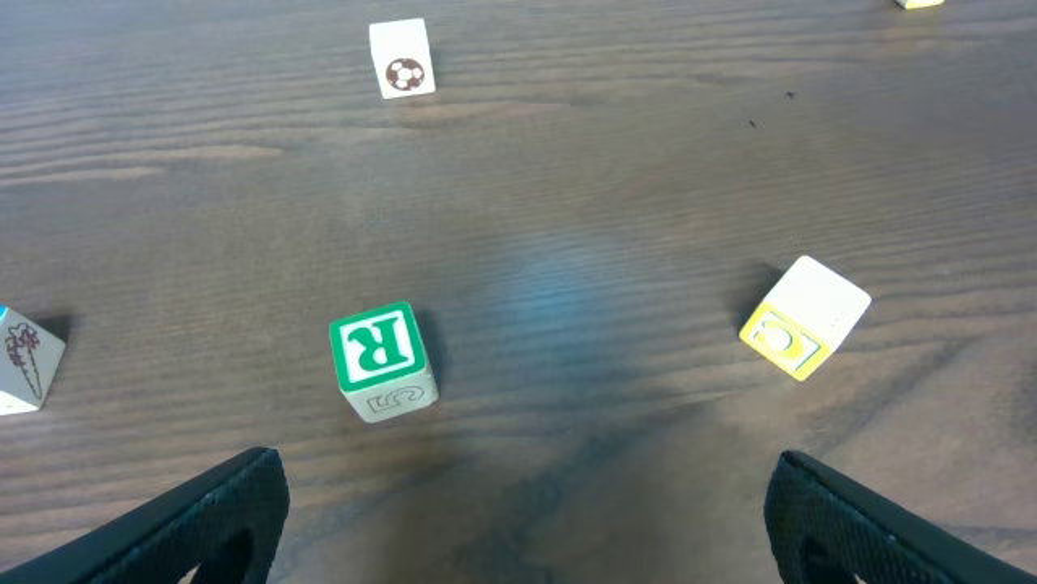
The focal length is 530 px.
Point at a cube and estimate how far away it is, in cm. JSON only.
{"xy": [34, 349], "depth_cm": 20.4}
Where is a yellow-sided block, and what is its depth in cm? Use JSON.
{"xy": [786, 343], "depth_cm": 19.8}
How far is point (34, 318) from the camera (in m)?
0.23
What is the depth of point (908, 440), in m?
0.20
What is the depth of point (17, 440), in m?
0.20
